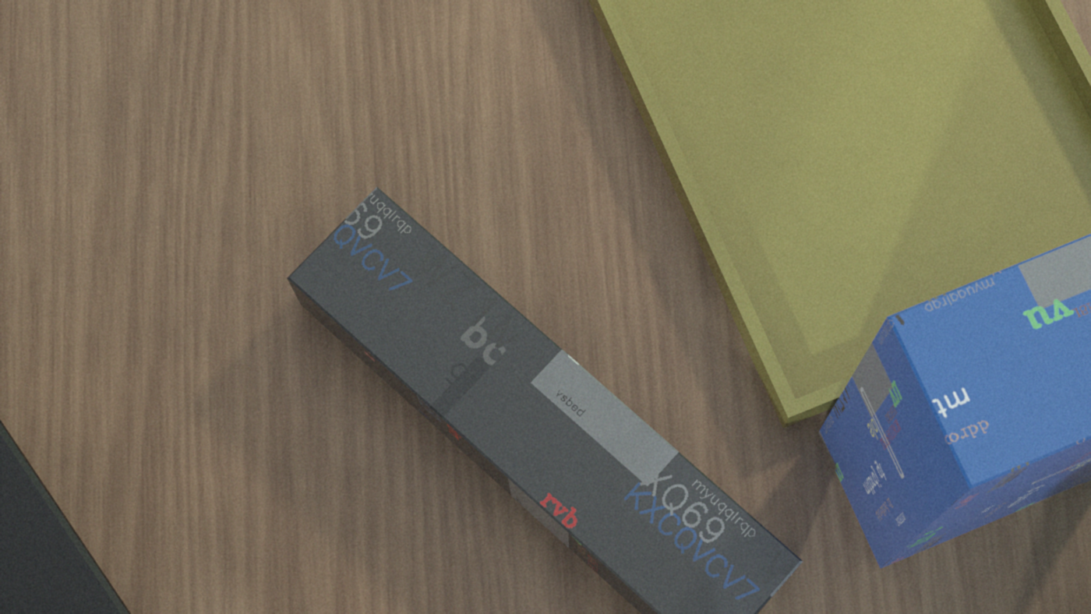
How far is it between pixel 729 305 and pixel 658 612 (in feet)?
0.417

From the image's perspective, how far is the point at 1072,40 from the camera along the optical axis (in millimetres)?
722

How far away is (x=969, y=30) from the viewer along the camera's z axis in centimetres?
74.0

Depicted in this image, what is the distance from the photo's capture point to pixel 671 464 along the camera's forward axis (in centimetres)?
65.9

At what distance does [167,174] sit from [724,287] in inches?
8.73

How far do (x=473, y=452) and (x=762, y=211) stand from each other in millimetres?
149

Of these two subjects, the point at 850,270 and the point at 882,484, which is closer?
the point at 882,484

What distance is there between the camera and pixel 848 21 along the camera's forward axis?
0.742 m

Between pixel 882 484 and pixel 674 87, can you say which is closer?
pixel 882 484

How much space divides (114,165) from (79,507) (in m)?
0.136

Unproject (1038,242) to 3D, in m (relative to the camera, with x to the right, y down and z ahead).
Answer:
(0.189, -0.025, 0.715)

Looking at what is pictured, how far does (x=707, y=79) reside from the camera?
2.415ft

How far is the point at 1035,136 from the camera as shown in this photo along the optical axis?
28.63 inches

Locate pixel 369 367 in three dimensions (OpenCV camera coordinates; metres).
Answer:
(-0.067, 0.023, 0.708)

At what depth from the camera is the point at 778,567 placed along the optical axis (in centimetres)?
64.9

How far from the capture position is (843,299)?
71.1cm

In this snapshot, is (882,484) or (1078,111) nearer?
(882,484)
